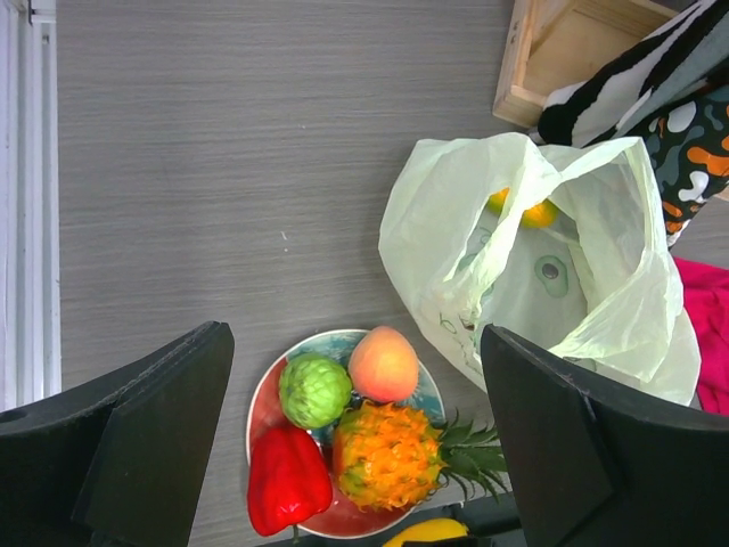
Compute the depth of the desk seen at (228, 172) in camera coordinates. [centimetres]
Looks like 53.6 cm.
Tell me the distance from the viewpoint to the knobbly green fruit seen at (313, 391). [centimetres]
42.4 cm, roughly.
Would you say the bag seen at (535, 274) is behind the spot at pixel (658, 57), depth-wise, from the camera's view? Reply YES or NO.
YES
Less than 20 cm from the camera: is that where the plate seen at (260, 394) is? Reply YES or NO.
NO
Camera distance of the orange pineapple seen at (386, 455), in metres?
About 0.402 m.
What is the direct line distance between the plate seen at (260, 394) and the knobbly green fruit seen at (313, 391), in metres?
0.078 m
